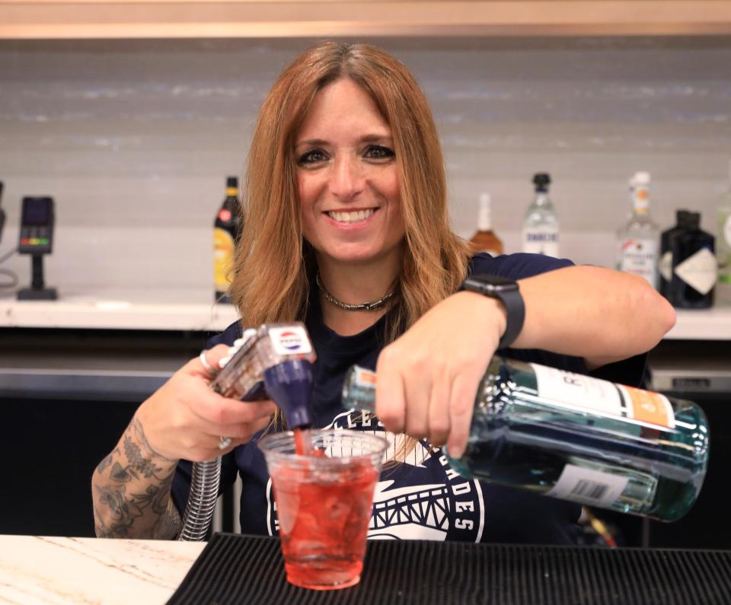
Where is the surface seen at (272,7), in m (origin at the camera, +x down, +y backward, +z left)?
(-0.70, -2.23, 0.22)

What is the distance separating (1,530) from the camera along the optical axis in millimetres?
2203

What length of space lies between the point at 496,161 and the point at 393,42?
45cm

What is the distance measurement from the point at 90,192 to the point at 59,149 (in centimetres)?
15

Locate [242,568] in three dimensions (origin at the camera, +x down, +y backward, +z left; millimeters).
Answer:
(241, -848, 111)

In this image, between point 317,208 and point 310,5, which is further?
point 310,5

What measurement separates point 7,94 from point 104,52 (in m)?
0.32

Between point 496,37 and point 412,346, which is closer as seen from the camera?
point 412,346

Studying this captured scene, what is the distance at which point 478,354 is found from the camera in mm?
782

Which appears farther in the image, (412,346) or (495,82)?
(495,82)

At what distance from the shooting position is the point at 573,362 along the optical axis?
119cm

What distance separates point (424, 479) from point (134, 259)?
1816 millimetres

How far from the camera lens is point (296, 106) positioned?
1275 mm

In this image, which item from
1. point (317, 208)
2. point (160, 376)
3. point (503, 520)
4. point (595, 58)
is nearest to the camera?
point (503, 520)

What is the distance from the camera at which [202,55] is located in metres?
2.68

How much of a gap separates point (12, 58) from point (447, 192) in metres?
1.81

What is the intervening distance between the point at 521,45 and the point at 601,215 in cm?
53

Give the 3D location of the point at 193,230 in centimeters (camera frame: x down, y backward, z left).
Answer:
(-21, -275, 50)

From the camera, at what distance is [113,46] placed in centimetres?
257

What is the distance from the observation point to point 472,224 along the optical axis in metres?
2.68

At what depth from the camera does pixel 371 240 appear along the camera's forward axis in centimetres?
132

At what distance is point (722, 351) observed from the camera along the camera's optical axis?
222 centimetres

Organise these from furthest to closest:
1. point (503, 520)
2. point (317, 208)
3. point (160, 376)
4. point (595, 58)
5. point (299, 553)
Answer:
point (595, 58) > point (160, 376) > point (317, 208) > point (503, 520) > point (299, 553)
